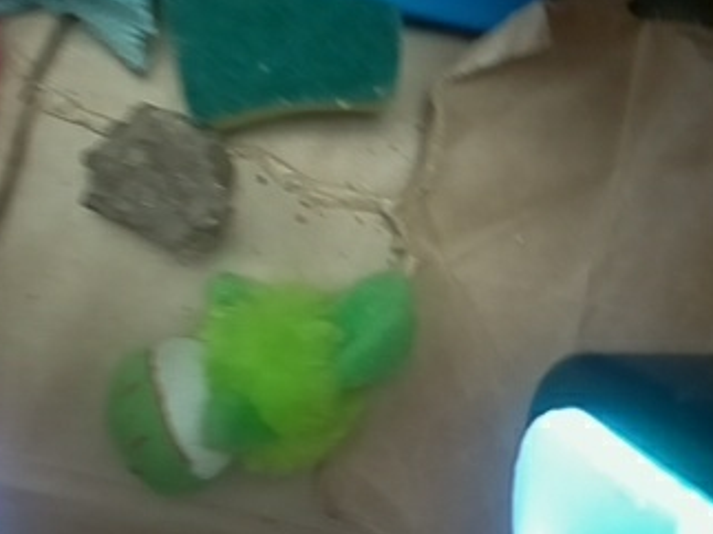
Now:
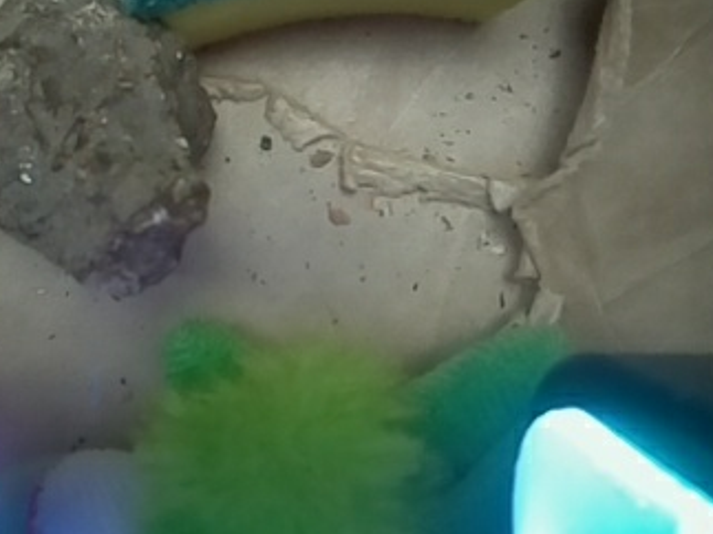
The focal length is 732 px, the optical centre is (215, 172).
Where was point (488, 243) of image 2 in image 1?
[381, 231]
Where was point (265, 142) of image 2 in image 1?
[260, 178]
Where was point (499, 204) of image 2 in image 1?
[386, 210]
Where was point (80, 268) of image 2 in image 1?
[173, 245]
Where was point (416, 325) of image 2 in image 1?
[341, 275]
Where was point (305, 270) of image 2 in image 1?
[282, 246]
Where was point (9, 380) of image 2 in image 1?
[129, 306]
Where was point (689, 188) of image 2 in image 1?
[489, 201]
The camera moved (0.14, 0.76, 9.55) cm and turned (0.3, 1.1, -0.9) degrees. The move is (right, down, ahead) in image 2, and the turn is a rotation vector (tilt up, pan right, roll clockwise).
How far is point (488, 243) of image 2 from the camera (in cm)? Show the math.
Match in image 1: (381, 231)
Lens distortion: small
Without the rotation = (381, 231) rotated by (-0.3, -1.1, 0.9) degrees = (365, 237)
Shift in x = 365 − 488 = -123 px
Pixels from centre = 365 − 215 = 150 px
Depth = (focal length × move right − pixels from centre × move ahead) ÷ shift = (732 × 0.14 − 150 × 9.55) ÷ (-123) = (102.48 − 1432.5) ÷ (-123) = -1330.02 ÷ (-123) = 10.8 cm
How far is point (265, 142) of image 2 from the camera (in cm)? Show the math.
Match in image 1: (260, 178)
Lens distortion: small
Without the rotation = (260, 178) rotated by (-0.3, -1.1, 0.9) degrees = (246, 182)
Shift in y = 182 − 142 = 40 px
Pixels from centre = 182 − 172 = 10 px
Depth = (focal length × move down − pixels from centre × move ahead) ÷ shift = (732 × 0.76 − 10 × 9.55) ÷ 40 = (556.32 − 95.5) ÷ 40 = 460.82 ÷ 40 = 11.5 cm
